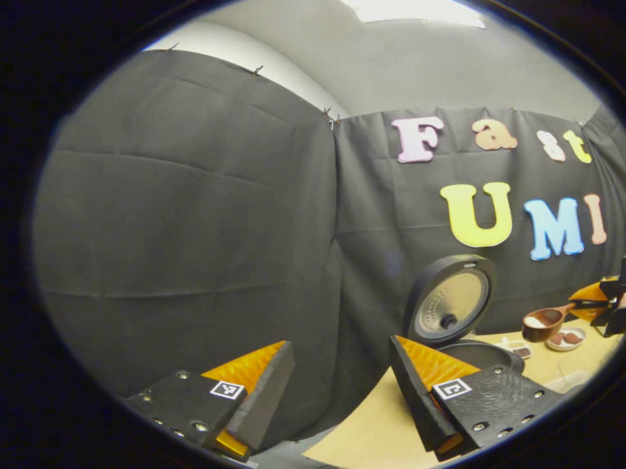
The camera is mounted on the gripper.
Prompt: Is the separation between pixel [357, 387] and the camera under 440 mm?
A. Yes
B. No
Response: B.

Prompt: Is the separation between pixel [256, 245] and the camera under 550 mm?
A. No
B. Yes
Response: A.

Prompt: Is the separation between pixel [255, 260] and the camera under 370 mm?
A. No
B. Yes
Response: A.

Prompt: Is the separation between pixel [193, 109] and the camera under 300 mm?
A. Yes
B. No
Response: B.

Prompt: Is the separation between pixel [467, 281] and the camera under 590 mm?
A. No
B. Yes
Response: B.

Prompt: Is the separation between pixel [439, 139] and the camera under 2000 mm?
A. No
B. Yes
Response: B.

